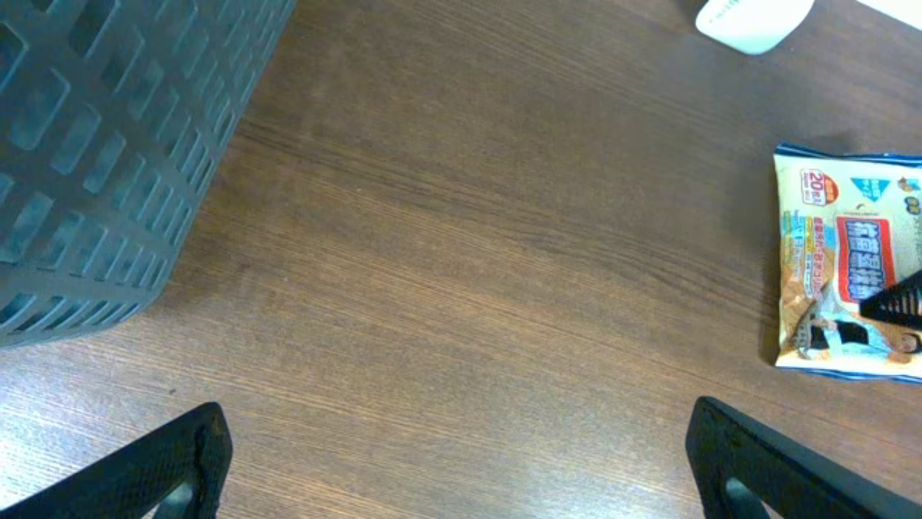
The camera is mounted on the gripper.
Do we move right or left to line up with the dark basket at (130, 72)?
left
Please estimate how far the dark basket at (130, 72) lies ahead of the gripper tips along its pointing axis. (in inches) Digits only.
5.1
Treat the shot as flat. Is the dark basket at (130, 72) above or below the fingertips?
above
